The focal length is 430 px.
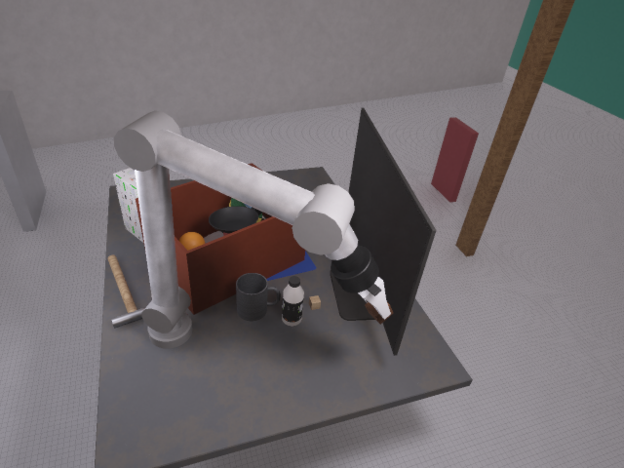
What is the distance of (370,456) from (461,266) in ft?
4.074

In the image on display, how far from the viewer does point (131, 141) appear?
0.764 metres

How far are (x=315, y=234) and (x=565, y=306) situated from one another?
204.5 centimetres

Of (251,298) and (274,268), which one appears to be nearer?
(251,298)

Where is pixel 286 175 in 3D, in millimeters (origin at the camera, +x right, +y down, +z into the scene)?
(-110, -247, 1850)

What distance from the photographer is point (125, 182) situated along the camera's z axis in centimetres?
131.7

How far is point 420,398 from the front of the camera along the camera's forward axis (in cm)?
107.2

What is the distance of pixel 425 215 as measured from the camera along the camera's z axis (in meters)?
0.842

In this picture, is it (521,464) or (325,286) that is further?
(521,464)

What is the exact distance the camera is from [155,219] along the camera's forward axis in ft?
2.892

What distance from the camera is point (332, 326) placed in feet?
3.959

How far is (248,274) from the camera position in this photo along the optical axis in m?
1.199

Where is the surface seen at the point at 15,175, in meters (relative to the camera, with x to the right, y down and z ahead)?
(-1.477, -0.293, 2.160)

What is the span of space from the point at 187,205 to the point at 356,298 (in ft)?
1.958

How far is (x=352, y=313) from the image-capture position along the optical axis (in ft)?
4.059

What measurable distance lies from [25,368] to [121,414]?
103.3 centimetres

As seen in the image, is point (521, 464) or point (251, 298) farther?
point (521, 464)
